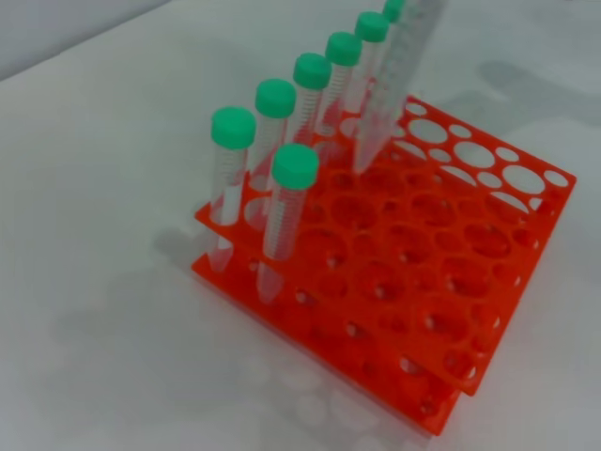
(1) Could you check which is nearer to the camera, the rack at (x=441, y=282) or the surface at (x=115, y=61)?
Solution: rack at (x=441, y=282)
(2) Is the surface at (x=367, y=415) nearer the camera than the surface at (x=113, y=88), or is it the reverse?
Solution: surface at (x=367, y=415)
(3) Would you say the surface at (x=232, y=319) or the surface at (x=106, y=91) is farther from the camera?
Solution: surface at (x=106, y=91)
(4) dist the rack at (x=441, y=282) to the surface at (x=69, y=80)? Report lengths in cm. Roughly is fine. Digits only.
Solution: 32
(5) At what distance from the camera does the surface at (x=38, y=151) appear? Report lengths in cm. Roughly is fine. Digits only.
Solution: 38
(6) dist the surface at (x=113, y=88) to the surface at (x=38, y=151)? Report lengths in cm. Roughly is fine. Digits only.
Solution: 9
